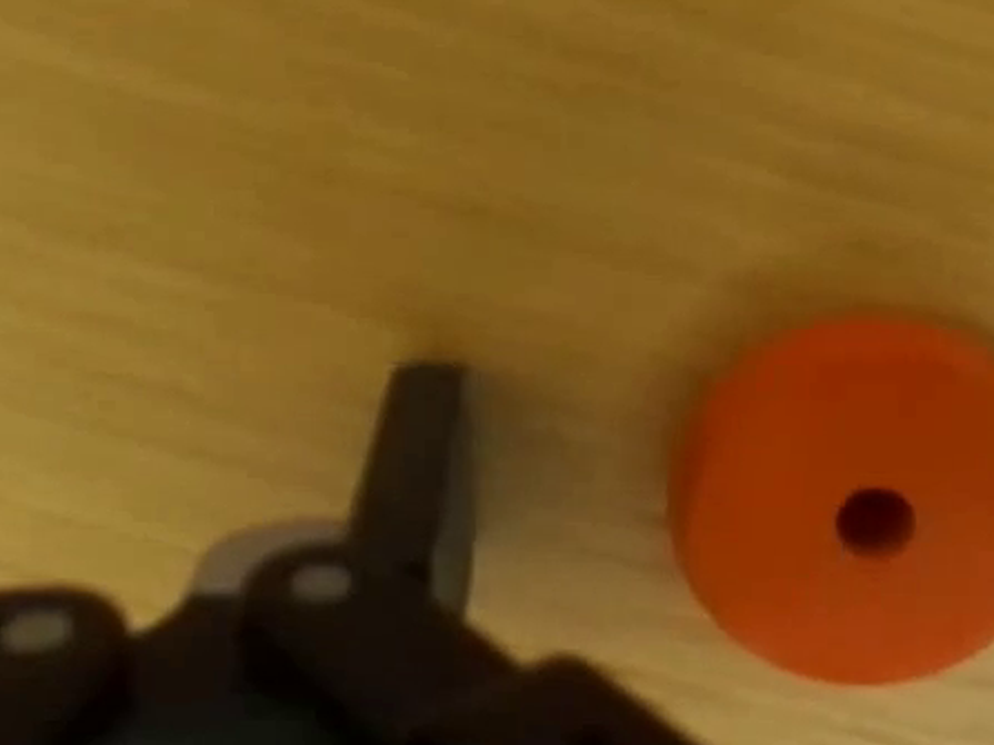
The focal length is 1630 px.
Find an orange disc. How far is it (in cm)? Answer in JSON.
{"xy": [872, 457], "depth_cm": 15.2}
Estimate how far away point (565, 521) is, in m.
0.164
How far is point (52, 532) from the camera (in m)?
0.164
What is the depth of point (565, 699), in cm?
9.6
